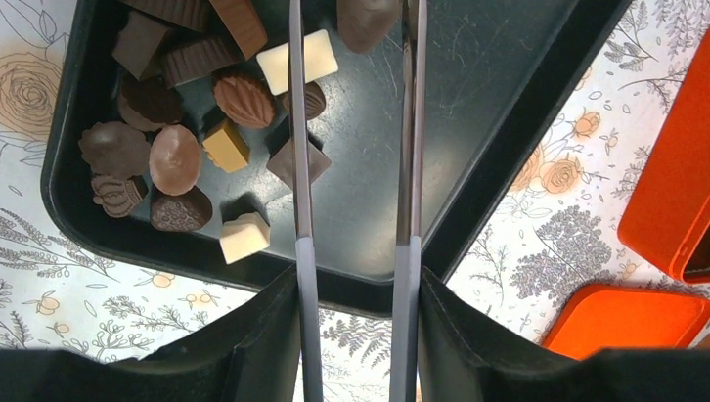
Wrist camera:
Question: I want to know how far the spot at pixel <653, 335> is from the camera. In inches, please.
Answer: 16.4 inches

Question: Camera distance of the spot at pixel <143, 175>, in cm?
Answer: 23.4 centimetres

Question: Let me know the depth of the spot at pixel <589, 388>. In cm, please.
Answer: 3.7 centimetres

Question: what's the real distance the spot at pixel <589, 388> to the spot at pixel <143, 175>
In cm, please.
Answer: 24.2 centimetres

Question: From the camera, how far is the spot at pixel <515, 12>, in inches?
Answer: 9.4 inches

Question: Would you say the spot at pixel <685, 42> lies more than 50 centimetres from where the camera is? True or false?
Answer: false

